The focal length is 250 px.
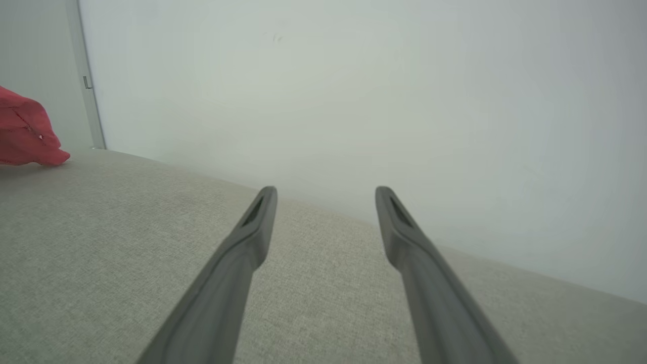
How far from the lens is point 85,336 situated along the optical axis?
0.500ft

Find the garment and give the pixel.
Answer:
(25, 134)

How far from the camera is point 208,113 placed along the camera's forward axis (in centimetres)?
61.2

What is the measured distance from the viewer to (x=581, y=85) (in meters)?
0.352

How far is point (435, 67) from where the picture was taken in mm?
414

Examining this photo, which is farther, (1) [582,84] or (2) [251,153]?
(2) [251,153]

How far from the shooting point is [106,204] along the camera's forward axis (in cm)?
29.6

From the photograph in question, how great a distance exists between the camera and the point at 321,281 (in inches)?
8.88

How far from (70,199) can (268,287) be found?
29.4 cm

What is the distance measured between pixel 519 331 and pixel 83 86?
1.115 metres

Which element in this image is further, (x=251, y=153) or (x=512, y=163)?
(x=251, y=153)

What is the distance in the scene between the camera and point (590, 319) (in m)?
0.228

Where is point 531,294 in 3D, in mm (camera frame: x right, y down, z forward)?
(224, 125, 253)

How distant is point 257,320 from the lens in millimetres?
182

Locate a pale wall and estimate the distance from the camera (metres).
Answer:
(354,90), 0.473 metres

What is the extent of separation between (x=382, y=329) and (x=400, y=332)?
1.4 centimetres

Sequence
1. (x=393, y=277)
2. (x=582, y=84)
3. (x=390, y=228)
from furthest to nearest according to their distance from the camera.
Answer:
(x=582, y=84) → (x=393, y=277) → (x=390, y=228)

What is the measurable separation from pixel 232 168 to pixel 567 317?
2.122 feet

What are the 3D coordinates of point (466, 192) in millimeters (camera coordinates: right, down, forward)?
(269, 25, 455)
